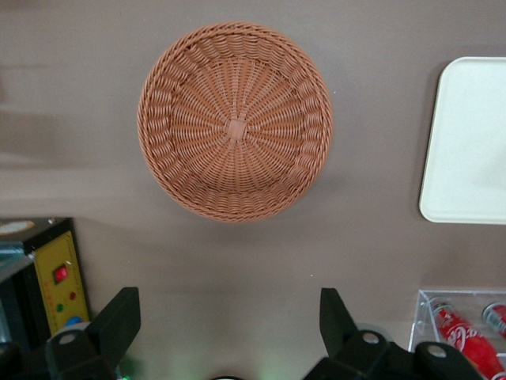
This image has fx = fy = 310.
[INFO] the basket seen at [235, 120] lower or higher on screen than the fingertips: Higher.
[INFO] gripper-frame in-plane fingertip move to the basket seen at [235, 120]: Left by 0.02 m, up by 0.11 m.
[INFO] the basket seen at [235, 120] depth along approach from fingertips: 0.36 m.
